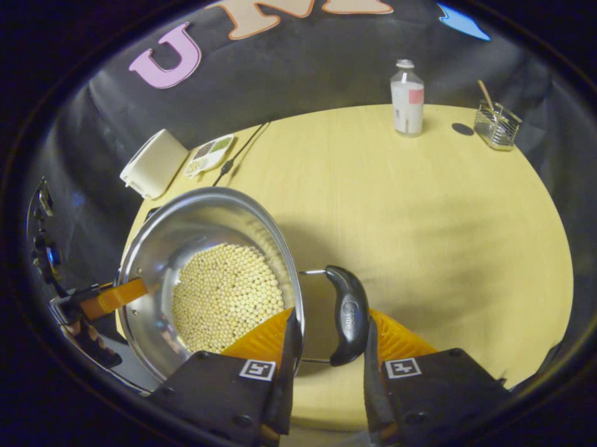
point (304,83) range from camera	403 millimetres
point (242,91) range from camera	429 millimetres
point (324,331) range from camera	216 millimetres
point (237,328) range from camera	193 millimetres
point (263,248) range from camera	218 millimetres
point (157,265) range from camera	238 millimetres
